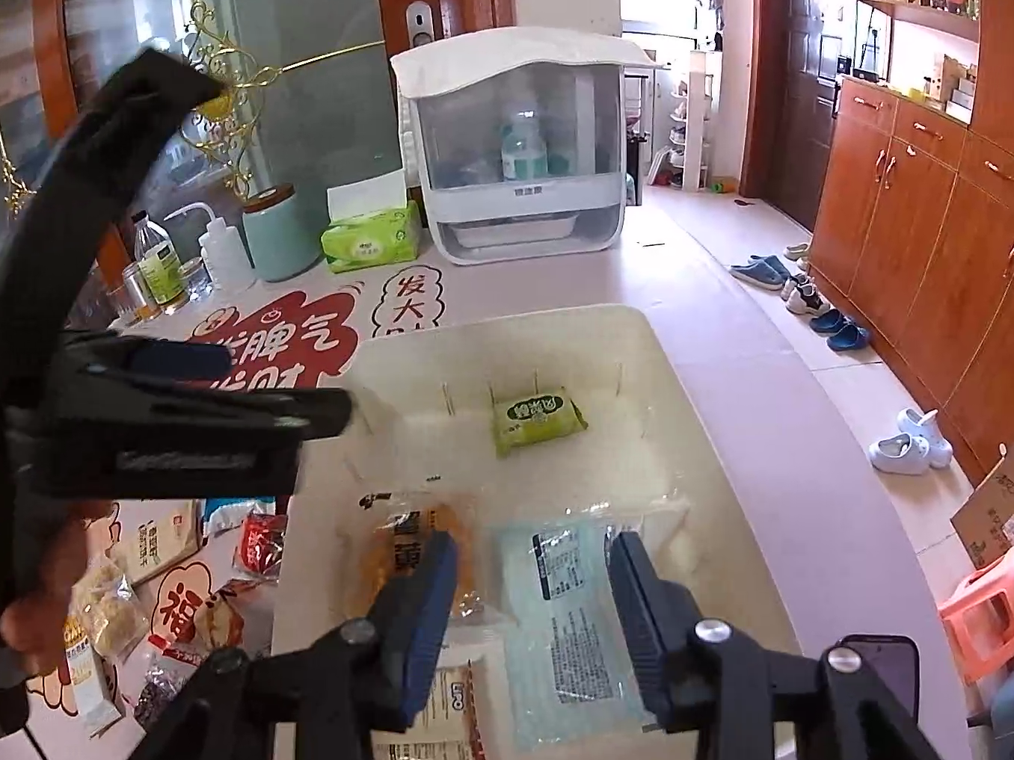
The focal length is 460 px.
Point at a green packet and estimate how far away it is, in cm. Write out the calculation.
Location: (537, 418)
Endpoints: (494, 432), (575, 404)
Apparent span = √((575 − 494)² + (432 − 404)²) = 86 px
True span ≈ 6.7 cm
Depth = focal length × true span / apparent span = 460 × 6.7 / 86 = 35.8 cm
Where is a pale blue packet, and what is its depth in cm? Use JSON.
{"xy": [570, 670], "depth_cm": 21.8}
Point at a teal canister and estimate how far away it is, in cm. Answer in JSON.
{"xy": [283, 246], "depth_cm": 57.5}
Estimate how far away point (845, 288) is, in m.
1.611
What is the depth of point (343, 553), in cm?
27.2
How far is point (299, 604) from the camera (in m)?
0.208
